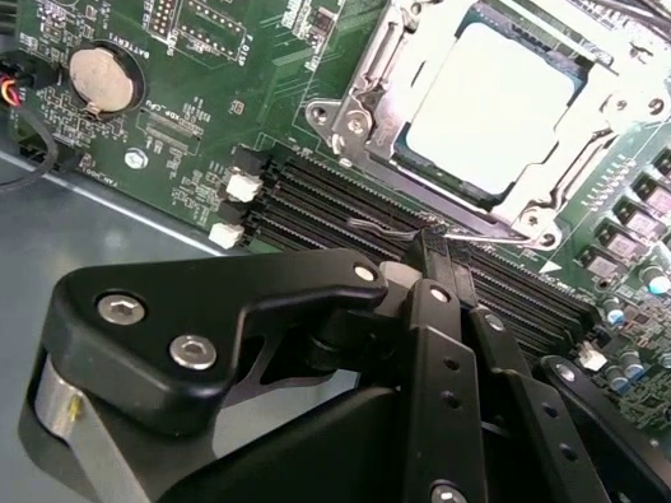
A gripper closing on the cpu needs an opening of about 4.3 cm.
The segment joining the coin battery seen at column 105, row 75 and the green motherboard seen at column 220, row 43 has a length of 3.9 cm.
